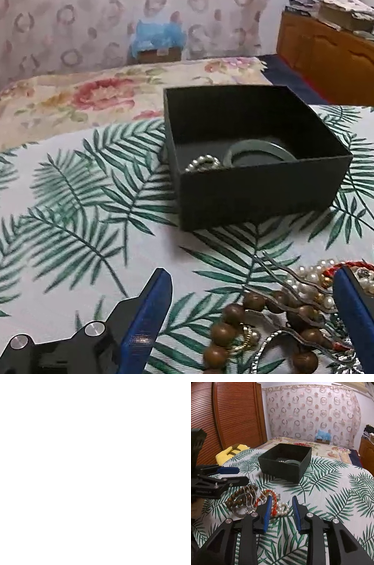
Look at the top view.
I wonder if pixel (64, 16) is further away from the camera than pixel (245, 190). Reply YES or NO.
YES
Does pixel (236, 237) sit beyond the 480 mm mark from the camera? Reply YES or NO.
NO
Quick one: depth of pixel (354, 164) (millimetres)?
about 263 mm
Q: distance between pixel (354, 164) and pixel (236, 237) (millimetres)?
about 166 mm
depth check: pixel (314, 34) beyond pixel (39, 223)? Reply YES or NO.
YES
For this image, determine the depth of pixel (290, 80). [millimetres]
about 1169 mm
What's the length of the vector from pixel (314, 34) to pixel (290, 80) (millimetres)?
about 810 mm
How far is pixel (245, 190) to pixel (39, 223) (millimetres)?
about 169 mm
